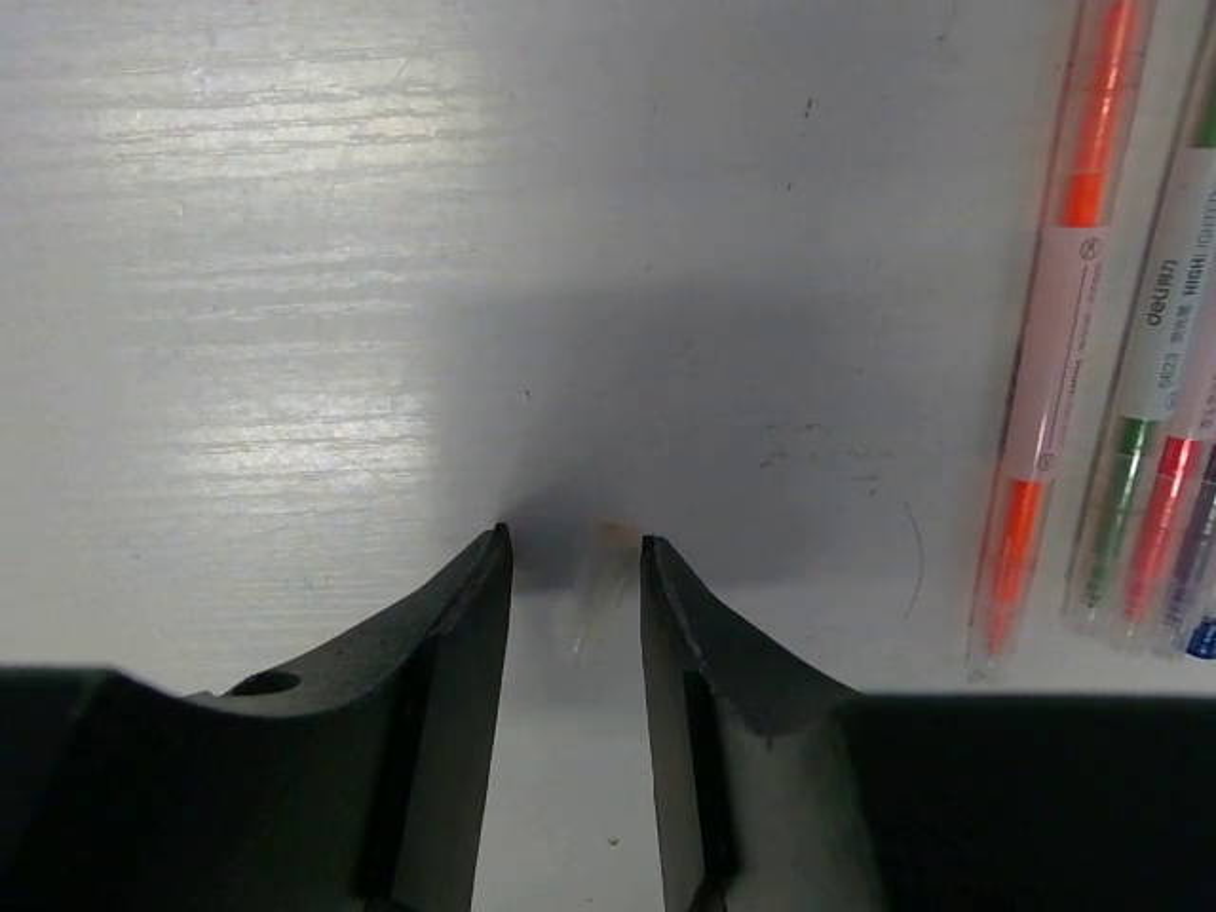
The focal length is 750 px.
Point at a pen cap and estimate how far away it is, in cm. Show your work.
Location: (1125, 33)
Opposite edges: (1063, 105), (1131, 116)
Apparent span = √((1131 − 1063)² + (116 − 105)²) = 69 px
True span ≈ 1.2 cm
Distance = focal length × true span / apparent span = 750 × 1.2 / 69 = 13.0 cm
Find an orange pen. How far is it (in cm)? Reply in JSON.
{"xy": [1108, 67], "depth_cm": 12.1}
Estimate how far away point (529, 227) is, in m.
0.128
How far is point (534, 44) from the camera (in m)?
0.117
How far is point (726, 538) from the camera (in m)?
0.156
